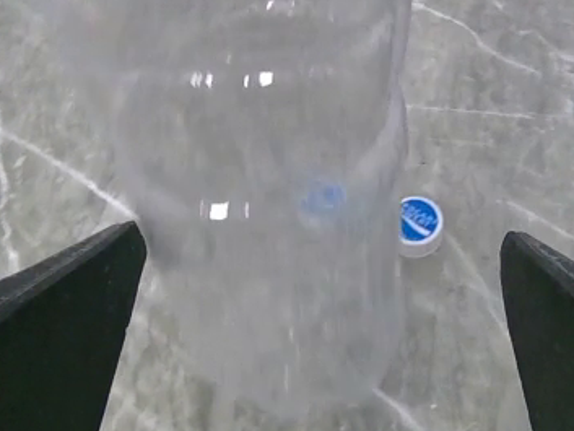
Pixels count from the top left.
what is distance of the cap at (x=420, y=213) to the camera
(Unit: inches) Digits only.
13
